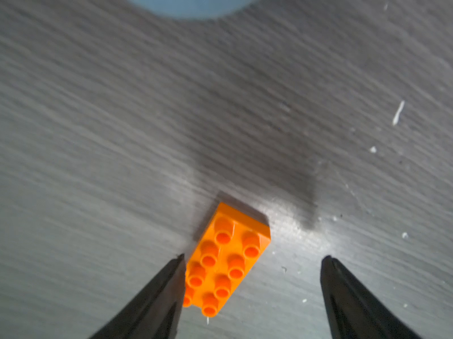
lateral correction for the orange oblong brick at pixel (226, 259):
left
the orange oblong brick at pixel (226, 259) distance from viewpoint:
3.9 inches
